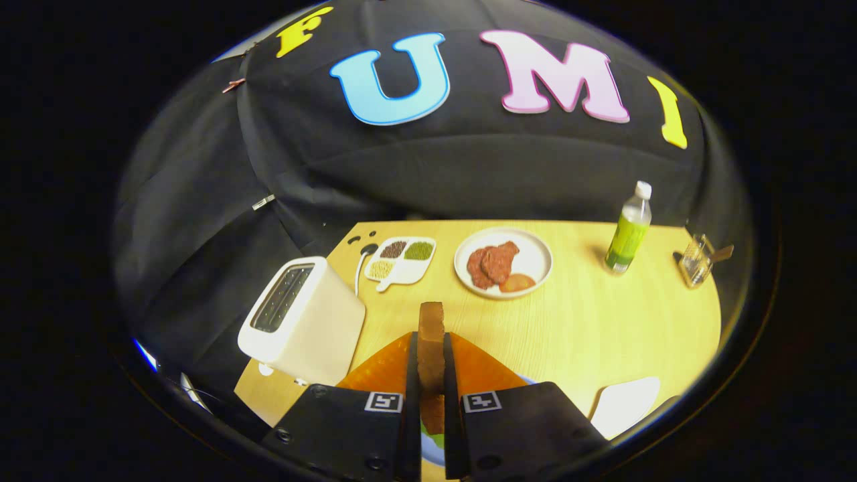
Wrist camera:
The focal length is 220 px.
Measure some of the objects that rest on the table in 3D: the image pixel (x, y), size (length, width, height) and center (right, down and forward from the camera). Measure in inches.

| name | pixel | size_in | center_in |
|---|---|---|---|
| white divided tray | [403, 272] | [5.9, 4.7, 0.8] | [-2.1, 2.8, 19.5] |

